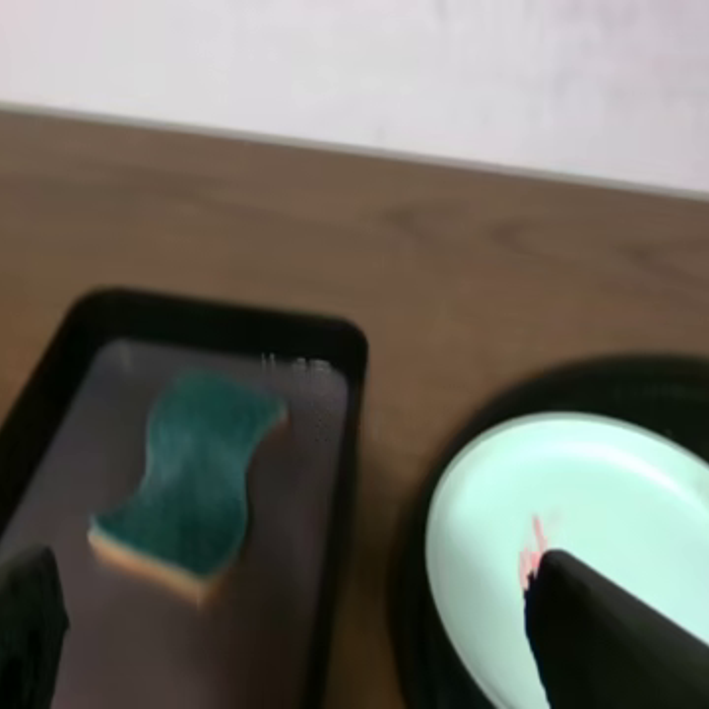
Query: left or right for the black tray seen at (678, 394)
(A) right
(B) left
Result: (A) right
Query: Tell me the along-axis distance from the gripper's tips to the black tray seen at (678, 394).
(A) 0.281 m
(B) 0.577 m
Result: (A) 0.281 m
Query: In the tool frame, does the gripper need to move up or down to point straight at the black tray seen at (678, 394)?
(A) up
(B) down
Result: (B) down
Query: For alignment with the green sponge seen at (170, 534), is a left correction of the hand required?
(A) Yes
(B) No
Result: (A) Yes
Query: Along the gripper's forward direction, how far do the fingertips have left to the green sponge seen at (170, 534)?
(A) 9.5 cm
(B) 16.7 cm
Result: (B) 16.7 cm
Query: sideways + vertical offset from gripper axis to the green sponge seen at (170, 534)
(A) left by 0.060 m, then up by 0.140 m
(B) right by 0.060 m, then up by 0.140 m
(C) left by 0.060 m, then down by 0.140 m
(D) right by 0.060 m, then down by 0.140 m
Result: (C) left by 0.060 m, then down by 0.140 m
